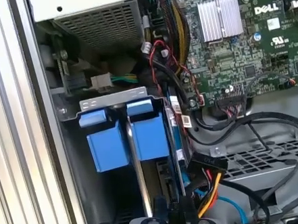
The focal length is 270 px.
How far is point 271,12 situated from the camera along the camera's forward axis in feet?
0.994

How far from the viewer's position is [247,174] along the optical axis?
23.9cm

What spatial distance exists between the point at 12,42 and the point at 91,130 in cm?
22.6

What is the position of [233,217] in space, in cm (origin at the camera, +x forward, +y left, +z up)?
(22.8, -7.5, -9.3)

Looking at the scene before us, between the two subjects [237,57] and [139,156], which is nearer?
[139,156]

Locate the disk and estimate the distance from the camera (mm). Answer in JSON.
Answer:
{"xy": [174, 175], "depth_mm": 182}

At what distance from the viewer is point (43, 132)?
1.133ft

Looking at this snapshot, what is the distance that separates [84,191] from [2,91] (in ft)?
0.714

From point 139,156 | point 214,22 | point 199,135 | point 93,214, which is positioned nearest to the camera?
point 139,156

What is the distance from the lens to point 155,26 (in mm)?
301

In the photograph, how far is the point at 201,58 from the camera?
12.10 inches

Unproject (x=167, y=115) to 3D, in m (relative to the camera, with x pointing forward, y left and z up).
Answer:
(0.177, -0.013, -0.002)

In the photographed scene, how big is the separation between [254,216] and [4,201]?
0.314 m

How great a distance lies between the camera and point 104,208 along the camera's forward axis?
233 mm

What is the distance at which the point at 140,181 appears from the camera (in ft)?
0.604

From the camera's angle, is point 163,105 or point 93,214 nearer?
point 163,105

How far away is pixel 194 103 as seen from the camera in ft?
1.014

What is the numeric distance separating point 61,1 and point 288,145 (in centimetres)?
27.2
